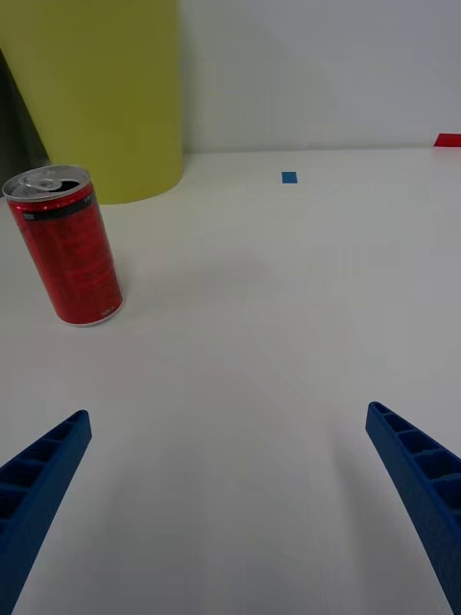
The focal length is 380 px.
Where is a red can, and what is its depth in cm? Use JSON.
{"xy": [61, 221], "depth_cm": 22.5}
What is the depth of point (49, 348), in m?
0.267
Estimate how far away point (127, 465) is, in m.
0.199
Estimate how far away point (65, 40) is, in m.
0.329
